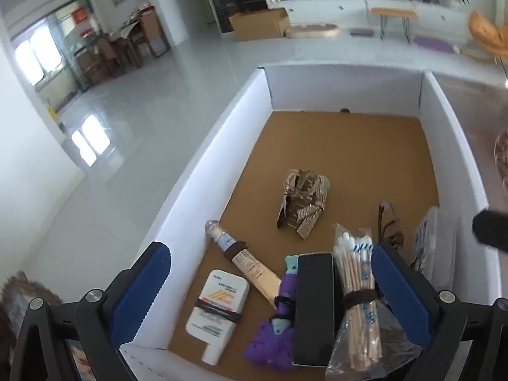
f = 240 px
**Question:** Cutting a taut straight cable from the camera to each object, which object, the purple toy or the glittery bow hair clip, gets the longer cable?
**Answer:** the glittery bow hair clip

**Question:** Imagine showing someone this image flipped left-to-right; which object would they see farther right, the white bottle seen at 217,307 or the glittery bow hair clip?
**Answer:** the white bottle

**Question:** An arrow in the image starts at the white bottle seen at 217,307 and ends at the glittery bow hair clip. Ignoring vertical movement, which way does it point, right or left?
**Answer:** right

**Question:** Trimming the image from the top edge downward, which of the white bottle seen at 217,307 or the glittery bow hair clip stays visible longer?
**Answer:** the white bottle

